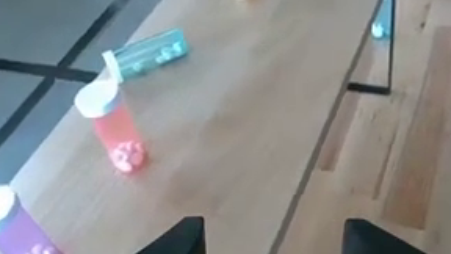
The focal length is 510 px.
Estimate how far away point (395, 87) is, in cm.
54.7
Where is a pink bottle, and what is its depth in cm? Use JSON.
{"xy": [99, 102], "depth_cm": 29.8}
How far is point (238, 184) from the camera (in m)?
0.31
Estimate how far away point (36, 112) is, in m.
2.01
